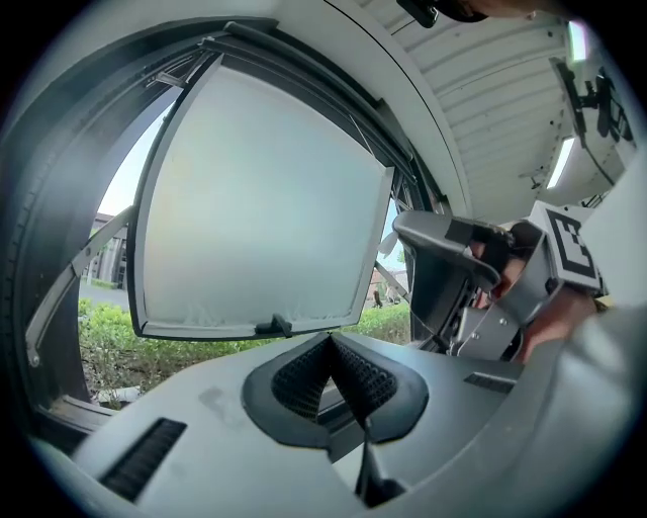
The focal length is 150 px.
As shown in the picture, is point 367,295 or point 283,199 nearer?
point 283,199

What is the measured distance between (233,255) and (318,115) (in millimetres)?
530

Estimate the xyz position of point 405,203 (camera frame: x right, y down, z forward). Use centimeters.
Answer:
(33.2, -22.8, 58.5)

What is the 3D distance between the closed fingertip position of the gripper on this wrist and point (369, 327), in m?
1.78

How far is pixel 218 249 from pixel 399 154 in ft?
2.52

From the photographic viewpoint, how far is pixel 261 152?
1.138ft

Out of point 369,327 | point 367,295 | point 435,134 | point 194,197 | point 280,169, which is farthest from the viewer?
point 369,327

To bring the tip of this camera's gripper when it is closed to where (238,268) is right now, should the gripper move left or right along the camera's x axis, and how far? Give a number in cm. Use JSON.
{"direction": "left", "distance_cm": 24.8}

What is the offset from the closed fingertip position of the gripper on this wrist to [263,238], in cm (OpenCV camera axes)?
(-18.6, -10.7, 29.4)

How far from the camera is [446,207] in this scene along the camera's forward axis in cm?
186.9

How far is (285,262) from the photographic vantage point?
0.46 meters

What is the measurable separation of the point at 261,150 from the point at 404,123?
53.14 inches

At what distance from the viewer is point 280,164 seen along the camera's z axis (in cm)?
38.7

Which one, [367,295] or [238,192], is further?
[367,295]

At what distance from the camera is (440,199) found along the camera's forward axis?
1874mm

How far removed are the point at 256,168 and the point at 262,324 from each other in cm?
45.1

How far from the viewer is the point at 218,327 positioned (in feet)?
1.17

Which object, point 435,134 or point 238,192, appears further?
point 435,134

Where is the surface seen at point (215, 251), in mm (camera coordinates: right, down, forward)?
(-280, -16, 334)

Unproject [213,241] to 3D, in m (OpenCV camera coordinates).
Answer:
(-0.282, -0.041, 0.327)

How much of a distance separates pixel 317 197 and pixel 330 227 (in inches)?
4.36

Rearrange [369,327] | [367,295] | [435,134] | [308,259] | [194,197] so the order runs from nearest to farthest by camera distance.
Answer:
1. [194,197]
2. [308,259]
3. [367,295]
4. [435,134]
5. [369,327]

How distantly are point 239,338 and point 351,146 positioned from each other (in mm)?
771

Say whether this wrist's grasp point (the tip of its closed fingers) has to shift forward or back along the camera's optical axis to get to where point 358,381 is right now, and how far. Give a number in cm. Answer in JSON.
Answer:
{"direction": "back", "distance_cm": 3.5}

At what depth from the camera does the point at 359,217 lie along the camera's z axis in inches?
24.04

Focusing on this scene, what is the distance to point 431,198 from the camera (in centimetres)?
53.3

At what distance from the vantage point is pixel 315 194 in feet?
1.56
